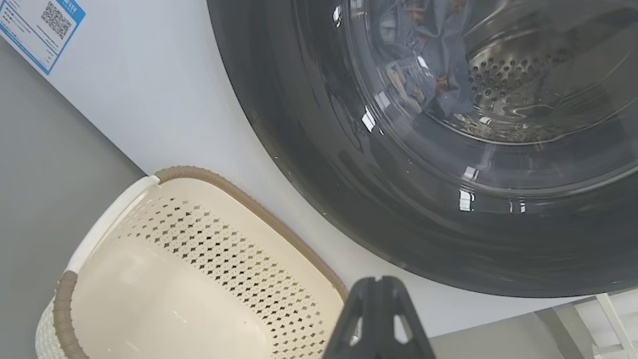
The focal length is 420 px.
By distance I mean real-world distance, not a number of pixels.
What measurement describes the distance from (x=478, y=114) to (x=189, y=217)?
320mm

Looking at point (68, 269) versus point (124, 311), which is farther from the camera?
point (124, 311)

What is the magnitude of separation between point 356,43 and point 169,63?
6.85 inches

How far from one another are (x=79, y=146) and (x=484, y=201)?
43.6 cm

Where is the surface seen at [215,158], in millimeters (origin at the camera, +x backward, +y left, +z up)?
(-457, 105, 21)

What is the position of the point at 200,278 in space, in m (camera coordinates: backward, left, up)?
(-0.521, 0.141, -0.122)

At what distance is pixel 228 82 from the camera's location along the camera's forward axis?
0.397 m

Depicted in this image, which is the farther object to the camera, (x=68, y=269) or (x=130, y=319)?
(x=130, y=319)

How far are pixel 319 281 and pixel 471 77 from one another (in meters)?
0.285

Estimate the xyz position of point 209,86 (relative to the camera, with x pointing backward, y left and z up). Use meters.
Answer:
(-0.408, 0.098, 0.084)

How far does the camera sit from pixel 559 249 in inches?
12.63

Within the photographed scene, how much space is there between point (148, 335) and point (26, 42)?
32.1 centimetres

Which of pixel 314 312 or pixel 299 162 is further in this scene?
pixel 314 312

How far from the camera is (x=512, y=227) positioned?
13.41 inches

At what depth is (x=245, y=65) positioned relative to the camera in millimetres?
340

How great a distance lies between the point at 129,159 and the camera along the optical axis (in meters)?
0.526

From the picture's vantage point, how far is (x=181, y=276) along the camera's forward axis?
0.514m

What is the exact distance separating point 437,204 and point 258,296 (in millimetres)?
278

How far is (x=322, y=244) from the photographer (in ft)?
1.567

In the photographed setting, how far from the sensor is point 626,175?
0.966ft

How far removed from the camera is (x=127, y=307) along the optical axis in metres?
0.466
